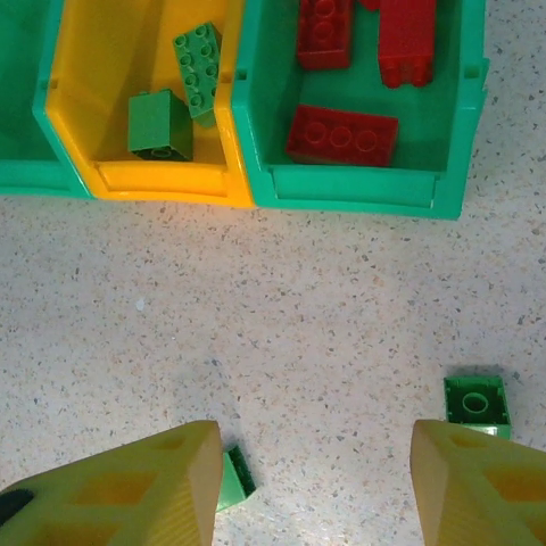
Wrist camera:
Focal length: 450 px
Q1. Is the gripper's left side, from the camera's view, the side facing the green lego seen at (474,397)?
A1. no

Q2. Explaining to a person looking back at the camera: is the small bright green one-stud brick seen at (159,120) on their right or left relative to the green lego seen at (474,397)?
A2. right

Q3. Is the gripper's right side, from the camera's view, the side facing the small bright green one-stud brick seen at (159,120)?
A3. no

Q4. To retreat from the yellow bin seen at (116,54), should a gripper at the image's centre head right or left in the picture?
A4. right

